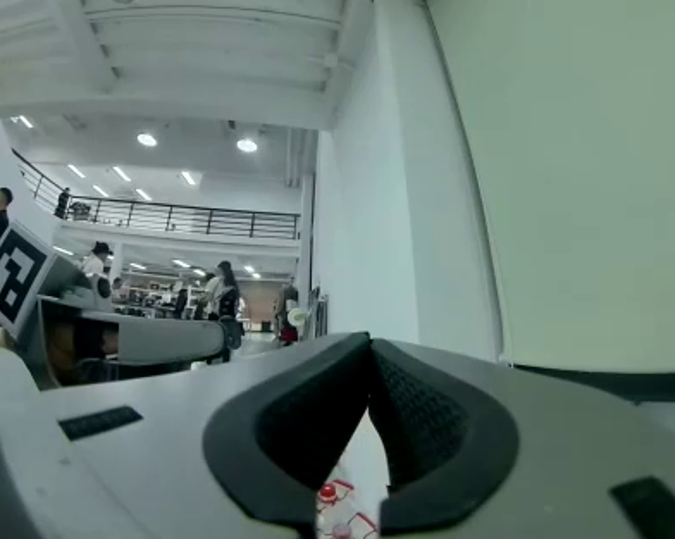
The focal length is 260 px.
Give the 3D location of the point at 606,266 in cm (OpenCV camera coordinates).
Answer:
(40.5, 1.8, 28.0)

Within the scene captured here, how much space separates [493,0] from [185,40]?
1.784 metres

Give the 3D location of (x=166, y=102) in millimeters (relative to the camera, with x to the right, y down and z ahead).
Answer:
(-1300, -1133, 1498)

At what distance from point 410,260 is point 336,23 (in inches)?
58.62

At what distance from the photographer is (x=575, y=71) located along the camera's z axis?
0.831ft

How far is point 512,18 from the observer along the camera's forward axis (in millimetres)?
343

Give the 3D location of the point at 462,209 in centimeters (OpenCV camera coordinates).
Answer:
(30.0, -13.8, 56.9)

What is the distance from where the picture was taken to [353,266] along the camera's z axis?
1.146 meters

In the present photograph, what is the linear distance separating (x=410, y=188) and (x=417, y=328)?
306mm

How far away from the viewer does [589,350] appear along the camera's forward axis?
315mm

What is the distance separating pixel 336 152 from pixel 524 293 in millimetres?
1458

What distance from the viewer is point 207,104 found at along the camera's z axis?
153.3 centimetres

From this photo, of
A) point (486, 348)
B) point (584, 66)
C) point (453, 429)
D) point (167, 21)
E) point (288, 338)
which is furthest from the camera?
point (288, 338)

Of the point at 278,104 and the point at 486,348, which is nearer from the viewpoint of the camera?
the point at 486,348

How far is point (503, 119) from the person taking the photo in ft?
1.486

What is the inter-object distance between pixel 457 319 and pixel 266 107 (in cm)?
183.6

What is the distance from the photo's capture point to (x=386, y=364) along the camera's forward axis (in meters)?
0.107

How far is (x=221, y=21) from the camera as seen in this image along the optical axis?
1.058m

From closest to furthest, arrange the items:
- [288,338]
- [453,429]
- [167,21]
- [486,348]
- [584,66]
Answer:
1. [453,429]
2. [584,66]
3. [486,348]
4. [167,21]
5. [288,338]

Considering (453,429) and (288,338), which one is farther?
(288,338)

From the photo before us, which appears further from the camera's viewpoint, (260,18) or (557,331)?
(260,18)

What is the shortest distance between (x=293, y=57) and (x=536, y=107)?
1608 mm

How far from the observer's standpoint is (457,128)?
0.609 m
